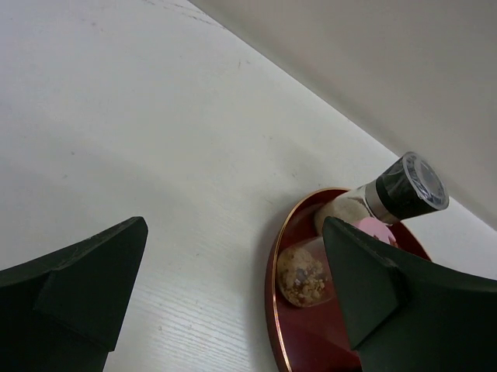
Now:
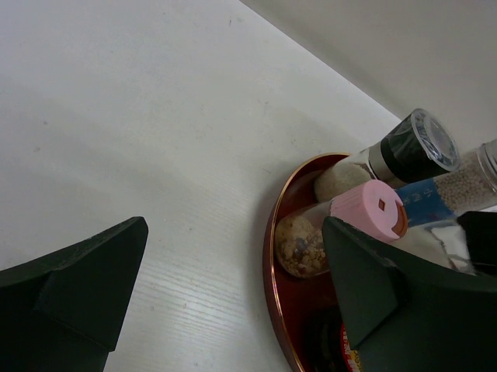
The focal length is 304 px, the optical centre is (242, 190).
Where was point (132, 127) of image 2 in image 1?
[149, 158]
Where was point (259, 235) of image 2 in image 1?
[261, 263]
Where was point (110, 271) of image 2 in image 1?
on the gripper
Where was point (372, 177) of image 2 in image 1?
[368, 213]
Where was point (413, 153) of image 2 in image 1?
[405, 192]
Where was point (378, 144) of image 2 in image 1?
[373, 182]
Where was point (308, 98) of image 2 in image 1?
[311, 135]
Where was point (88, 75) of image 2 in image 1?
[113, 111]
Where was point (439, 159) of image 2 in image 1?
[428, 198]
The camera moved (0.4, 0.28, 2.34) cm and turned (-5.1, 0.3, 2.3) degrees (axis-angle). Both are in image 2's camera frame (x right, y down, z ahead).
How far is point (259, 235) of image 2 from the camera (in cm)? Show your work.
Same point in image 1: (261, 263)
Lens distortion: small
Without the rotation = (261, 263) rotated by (5.1, -0.3, -2.3) degrees = (261, 234)
Shift in x = 261 − 259 = 2 px, too small to triangulate
Estimated depth ≈ 29.2 cm
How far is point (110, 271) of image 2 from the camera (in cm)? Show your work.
Same point in image 1: it moves with the camera, so can't triangulate
Estimated depth ≈ 11.2 cm
